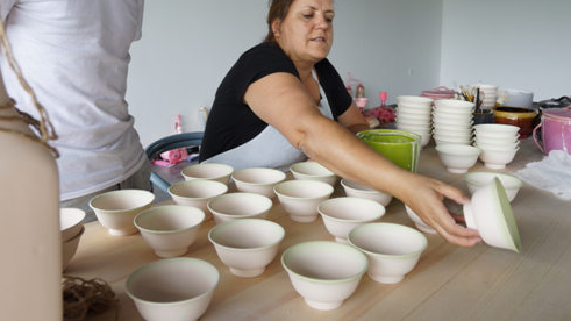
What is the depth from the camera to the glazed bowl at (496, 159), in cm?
135.4
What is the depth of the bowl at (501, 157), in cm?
135.4
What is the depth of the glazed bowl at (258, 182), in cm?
109.6
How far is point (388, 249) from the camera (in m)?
0.724
